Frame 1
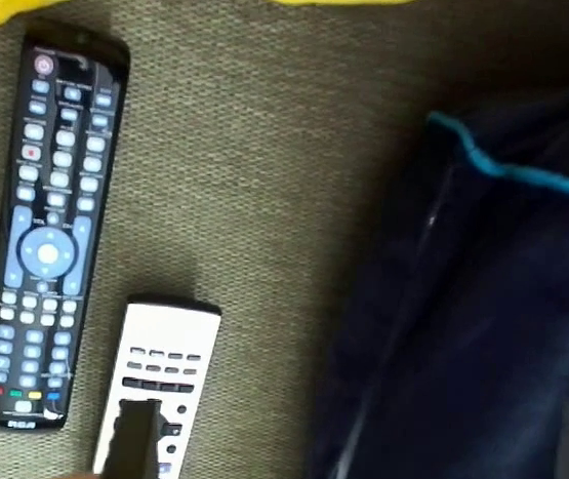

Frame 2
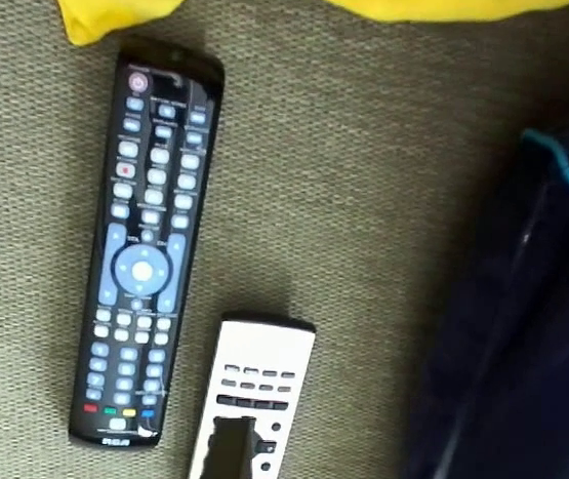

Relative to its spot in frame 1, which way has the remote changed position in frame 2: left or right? right
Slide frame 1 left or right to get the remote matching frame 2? right
